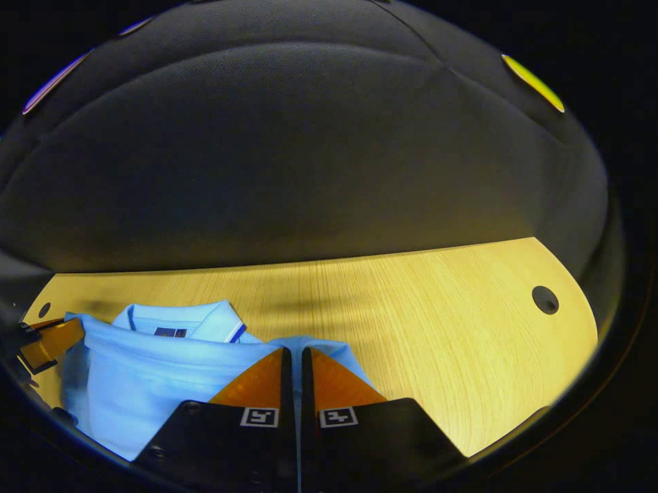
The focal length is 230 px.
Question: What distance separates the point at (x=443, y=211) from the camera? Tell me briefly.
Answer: From the lens, the point at (x=443, y=211) is about 0.215m away.

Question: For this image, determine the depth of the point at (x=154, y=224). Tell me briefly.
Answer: Looking through the camera, the point at (x=154, y=224) is about 0.169m away.

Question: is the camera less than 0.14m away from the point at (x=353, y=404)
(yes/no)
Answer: Yes

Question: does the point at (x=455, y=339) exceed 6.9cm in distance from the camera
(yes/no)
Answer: Yes

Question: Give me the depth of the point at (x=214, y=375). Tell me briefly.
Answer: The depth of the point at (x=214, y=375) is 0.126m.

